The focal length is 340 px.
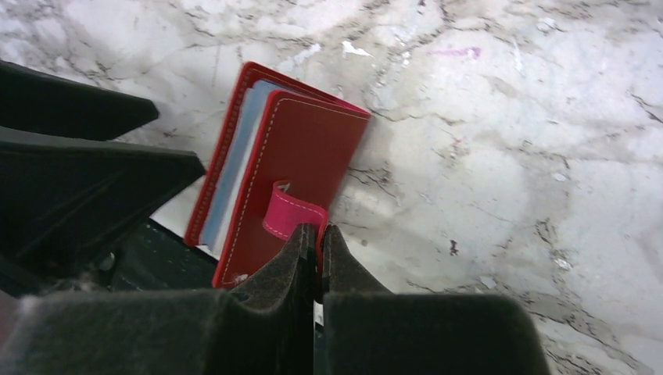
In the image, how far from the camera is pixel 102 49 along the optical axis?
0.275 m

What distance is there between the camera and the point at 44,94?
0.192 meters

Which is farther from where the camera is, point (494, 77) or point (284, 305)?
point (494, 77)

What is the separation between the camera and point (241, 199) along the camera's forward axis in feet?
0.494

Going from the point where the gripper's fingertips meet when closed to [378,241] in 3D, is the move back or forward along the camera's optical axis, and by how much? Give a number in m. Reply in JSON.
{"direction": "forward", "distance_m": 0.061}

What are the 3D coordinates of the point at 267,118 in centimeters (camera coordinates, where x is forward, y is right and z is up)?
(14.0, -2.7, 2.9)

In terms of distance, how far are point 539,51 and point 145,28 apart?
26.5cm

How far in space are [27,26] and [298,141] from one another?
0.326 metres

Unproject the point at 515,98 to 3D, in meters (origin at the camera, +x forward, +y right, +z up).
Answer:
(0.171, 0.092, 0.046)

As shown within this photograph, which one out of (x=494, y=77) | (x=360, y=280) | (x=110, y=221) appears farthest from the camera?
(x=494, y=77)

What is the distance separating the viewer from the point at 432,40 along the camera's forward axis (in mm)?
181

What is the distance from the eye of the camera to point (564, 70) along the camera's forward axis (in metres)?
0.162

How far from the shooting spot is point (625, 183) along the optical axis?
0.159m

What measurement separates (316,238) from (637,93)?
6.29 inches

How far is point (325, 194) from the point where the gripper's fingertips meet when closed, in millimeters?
49

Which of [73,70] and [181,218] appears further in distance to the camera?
[73,70]

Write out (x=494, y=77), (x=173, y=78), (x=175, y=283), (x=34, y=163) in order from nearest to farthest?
(x=34, y=163), (x=494, y=77), (x=173, y=78), (x=175, y=283)

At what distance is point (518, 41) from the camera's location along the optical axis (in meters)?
0.167

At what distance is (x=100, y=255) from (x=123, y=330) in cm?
14.2

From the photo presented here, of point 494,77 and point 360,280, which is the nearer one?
point 360,280

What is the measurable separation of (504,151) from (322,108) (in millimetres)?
98

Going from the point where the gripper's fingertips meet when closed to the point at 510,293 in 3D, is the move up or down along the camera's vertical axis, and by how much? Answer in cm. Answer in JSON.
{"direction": "down", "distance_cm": 3.9}

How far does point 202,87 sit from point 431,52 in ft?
0.521

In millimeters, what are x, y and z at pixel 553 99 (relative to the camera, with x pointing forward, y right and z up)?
(165, 108, 44)

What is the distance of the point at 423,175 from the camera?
194 millimetres

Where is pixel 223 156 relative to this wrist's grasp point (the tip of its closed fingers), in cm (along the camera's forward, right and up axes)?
(2.2, -5.0, 3.5)

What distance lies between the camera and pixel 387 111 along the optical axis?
0.644 ft
